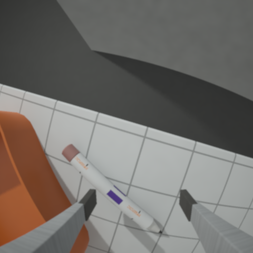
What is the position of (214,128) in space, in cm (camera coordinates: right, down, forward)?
(48.8, 1.0, 81.5)

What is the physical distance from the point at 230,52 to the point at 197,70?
268mm

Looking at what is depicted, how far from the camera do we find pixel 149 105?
854mm

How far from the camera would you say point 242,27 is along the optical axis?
0.314 meters

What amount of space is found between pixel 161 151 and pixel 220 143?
0.830 m

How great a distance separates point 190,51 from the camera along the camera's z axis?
574mm

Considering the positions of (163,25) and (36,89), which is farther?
(36,89)

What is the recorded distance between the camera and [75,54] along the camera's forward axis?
35.48 inches

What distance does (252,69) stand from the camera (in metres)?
0.490

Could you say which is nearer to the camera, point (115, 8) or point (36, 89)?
point (115, 8)

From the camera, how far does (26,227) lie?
0.165m

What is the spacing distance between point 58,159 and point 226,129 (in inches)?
35.75

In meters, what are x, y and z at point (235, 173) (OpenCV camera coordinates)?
(0.116, 0.050, 0.141)

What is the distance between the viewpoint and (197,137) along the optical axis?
826 millimetres

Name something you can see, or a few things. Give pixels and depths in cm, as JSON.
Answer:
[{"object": "tray", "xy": [3, 186], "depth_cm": 16.8}, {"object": "marker", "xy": [108, 189], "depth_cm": 14.1}]

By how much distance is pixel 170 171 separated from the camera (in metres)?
0.149

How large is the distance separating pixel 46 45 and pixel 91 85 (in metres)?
0.476
